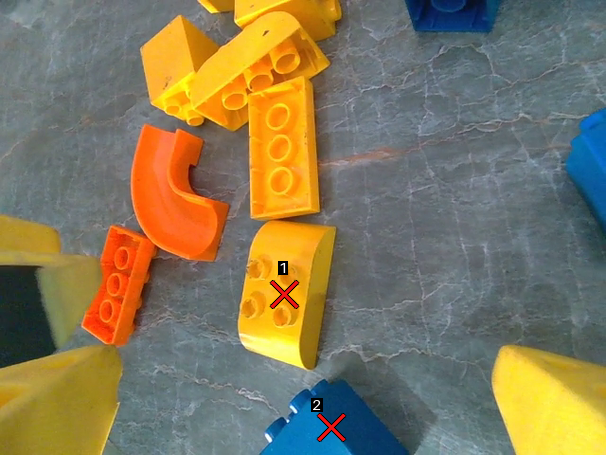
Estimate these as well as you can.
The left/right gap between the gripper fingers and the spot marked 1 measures 10 mm left.
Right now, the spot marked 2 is 48 mm from the gripper tips.
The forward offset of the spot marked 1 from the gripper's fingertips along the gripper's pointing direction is 56 mm.
